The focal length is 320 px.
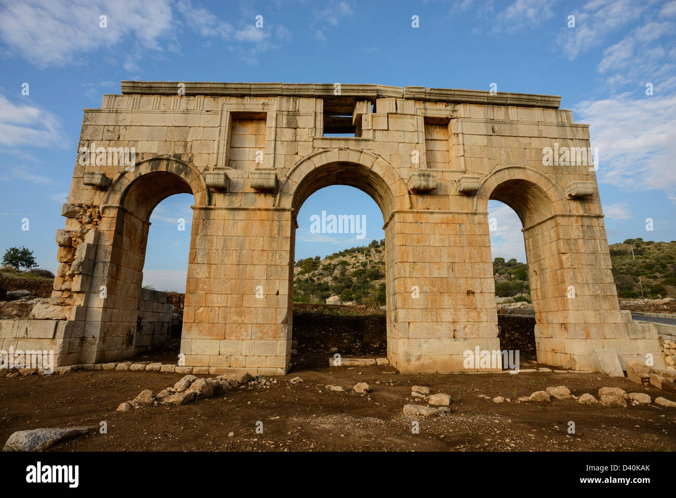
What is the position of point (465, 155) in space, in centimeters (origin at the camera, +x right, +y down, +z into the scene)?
(362, -265, 912)

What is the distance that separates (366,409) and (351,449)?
172cm

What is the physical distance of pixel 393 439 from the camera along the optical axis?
3883 millimetres

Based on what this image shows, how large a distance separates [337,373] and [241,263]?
368cm

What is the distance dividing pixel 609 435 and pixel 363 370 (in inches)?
202

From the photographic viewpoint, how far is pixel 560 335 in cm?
865

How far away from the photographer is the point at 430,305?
8102mm

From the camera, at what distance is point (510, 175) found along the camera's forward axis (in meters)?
9.08

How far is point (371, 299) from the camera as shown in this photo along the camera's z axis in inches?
1048

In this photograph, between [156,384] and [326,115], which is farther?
[326,115]

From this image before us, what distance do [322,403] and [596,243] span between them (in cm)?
845

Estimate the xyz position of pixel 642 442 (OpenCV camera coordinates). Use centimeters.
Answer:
(370, 235, 390)

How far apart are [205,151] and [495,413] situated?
29.4 ft

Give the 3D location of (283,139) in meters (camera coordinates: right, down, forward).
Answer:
(-1.52, -3.06, 8.95)

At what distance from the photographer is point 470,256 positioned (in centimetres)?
843

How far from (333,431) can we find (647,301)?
30.8 metres

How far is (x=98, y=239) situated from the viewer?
8.45 m

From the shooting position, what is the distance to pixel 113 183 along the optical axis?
8664 millimetres

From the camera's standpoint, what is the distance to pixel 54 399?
18.6 feet

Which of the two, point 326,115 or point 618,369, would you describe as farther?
point 326,115
